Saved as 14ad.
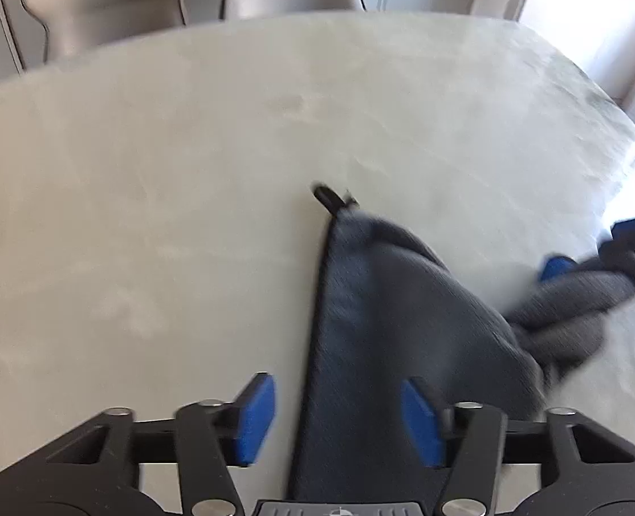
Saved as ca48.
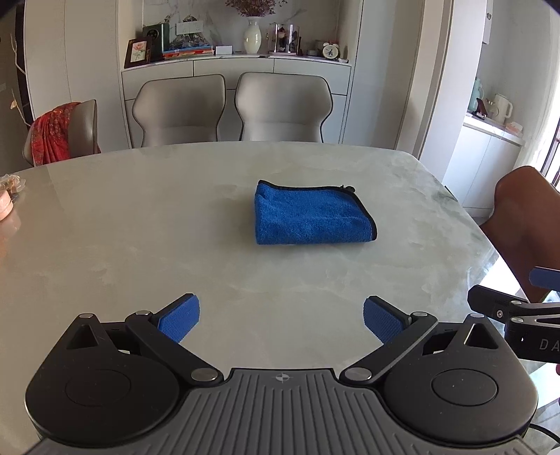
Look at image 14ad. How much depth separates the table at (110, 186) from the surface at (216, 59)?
0.135 m.

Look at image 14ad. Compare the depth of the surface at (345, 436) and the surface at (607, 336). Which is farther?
The surface at (607, 336).

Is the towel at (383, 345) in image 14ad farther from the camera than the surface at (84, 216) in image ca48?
No.

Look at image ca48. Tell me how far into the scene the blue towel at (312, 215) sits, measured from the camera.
0.435 m.

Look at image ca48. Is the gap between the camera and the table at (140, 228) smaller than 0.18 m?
No.

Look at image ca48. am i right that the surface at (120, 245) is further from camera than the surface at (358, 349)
Yes.

